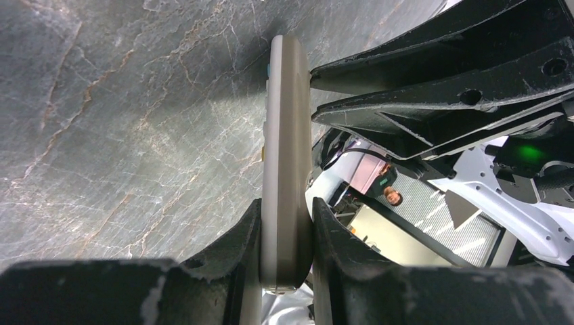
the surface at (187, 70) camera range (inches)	5.0
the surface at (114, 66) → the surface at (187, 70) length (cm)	3.3
